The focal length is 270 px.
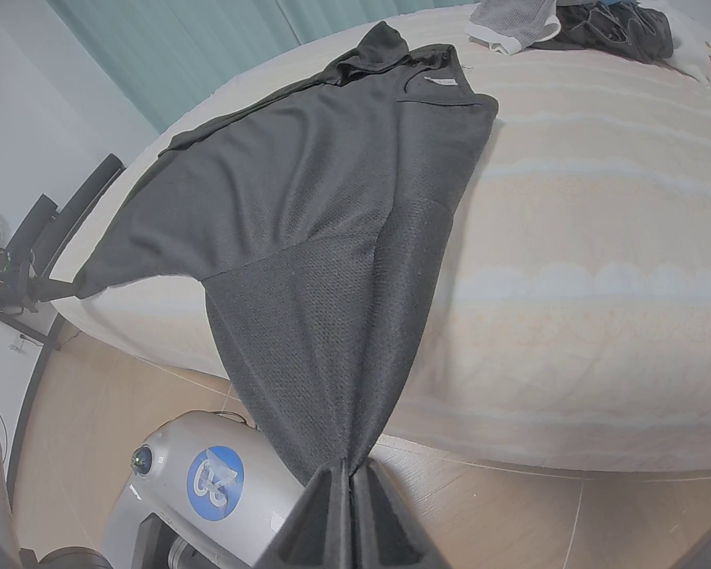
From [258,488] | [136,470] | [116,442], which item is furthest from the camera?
[116,442]

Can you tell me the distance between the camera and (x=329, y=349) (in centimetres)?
11.3

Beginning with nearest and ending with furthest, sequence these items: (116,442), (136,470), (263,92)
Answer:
(136,470)
(263,92)
(116,442)

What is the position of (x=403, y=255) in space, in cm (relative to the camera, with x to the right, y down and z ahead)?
(2.1, -1.3, 12.0)

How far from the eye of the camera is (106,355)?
0.972m

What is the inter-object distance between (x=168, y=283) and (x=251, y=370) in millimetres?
162

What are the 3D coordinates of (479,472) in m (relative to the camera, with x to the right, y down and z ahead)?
(0.214, 0.305, 0.358)

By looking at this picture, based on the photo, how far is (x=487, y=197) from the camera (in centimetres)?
13.5

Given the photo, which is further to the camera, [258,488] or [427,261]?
[258,488]

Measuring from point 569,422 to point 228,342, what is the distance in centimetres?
19.4

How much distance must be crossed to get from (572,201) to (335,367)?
14.3 centimetres

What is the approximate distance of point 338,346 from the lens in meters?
0.112

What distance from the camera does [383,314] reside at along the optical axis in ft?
0.367

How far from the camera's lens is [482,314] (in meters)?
0.110

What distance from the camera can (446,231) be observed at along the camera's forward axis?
127mm

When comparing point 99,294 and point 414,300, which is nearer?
point 414,300

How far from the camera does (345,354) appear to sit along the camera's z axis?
109 millimetres

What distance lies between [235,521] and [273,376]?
25.9 cm

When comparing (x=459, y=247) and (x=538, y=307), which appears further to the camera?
(x=459, y=247)

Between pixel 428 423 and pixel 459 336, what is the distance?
0.290ft

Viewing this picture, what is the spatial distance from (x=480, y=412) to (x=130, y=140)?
291.2cm

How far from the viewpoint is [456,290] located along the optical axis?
0.117m

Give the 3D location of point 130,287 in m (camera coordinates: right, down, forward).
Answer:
(-0.263, -0.005, 0.256)
